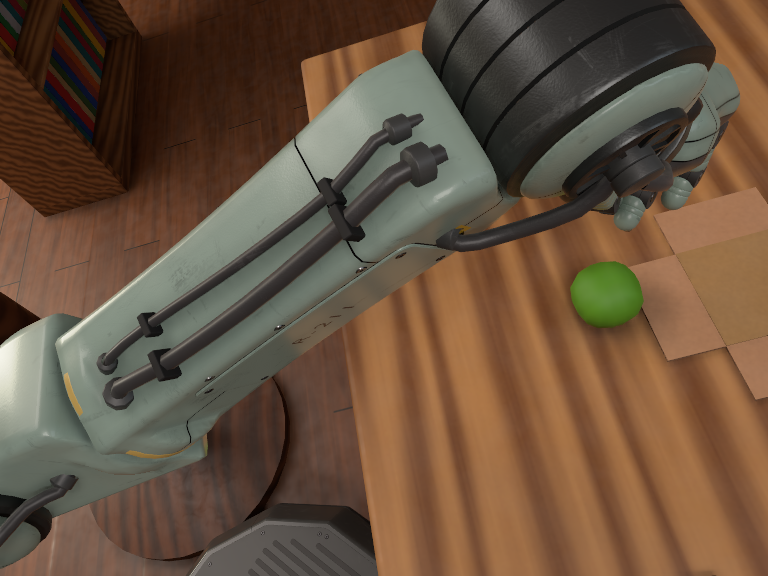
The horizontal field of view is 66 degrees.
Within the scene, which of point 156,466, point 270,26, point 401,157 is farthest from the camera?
point 270,26

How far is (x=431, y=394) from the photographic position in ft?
1.822

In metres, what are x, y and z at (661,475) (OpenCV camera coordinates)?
(0.222, 0.150, 0.477)

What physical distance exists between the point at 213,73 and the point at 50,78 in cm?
59.9

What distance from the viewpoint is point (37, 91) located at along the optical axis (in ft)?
5.847

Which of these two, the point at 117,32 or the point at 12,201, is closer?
the point at 12,201

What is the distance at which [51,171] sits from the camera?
2.034m

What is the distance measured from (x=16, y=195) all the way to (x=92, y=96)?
0.485 metres

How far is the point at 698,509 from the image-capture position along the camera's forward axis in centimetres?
45.9

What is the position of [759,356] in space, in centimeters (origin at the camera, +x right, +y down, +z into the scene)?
(31.7, 5.8, 50.4)

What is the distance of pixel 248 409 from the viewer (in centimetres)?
154.6

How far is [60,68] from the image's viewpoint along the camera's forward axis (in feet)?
7.153

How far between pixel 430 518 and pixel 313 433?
107.0 cm

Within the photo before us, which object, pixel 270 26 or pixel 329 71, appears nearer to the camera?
pixel 329 71

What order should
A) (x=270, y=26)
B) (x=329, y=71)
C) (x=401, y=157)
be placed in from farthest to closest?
(x=270, y=26) > (x=329, y=71) > (x=401, y=157)

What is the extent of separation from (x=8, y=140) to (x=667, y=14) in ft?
7.209

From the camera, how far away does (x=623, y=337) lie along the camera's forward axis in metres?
0.542

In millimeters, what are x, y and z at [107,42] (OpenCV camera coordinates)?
(-1226, -1088, 2645)

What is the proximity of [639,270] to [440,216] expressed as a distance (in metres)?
0.446

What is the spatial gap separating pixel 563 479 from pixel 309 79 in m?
0.619

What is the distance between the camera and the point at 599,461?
0.492 m

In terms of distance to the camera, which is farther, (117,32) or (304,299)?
(117,32)

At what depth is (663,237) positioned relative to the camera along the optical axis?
584 mm
